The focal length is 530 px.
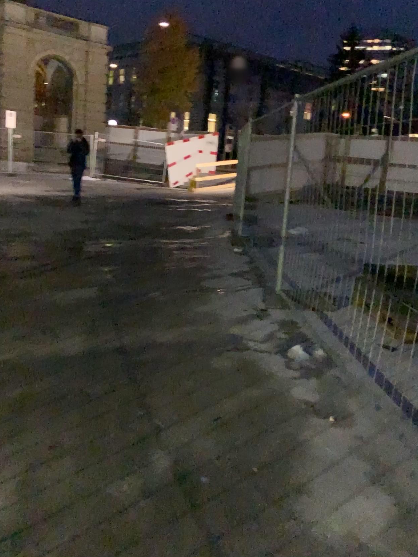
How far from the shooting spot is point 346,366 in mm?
3661

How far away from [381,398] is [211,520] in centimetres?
146

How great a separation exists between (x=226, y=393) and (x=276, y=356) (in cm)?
75

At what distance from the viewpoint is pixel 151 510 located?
6.98 feet

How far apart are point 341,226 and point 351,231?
0.18 metres

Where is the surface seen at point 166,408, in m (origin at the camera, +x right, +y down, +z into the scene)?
(-0.24, 0.72, 2.97)

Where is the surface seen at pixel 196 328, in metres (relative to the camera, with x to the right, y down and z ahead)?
(-0.10, 0.41, 4.34)

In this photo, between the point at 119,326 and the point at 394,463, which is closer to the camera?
the point at 394,463

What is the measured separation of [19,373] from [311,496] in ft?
6.33

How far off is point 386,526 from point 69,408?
1670 mm

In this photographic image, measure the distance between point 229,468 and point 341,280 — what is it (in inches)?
59.4

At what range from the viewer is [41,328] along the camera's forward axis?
13.5 feet

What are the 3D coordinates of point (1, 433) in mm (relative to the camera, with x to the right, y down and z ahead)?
(-1014, 759, 2595)

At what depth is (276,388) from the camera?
330cm

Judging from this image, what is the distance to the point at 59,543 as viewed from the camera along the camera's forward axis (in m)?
1.91

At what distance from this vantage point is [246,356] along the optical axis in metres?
3.81

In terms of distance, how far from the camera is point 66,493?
2.19 metres

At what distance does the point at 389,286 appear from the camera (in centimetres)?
273

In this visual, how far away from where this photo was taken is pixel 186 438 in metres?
2.67
